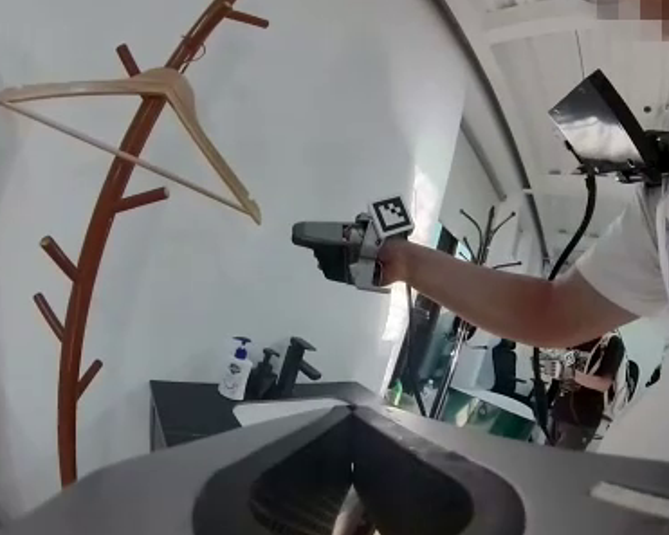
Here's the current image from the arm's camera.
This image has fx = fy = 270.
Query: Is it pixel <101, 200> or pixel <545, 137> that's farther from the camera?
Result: pixel <545, 137>
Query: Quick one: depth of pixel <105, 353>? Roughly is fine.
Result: 0.5 m
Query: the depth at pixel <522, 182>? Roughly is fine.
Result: 2.4 m
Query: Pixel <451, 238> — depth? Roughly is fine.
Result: 2.0 m
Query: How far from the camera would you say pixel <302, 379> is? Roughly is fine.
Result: 0.9 m
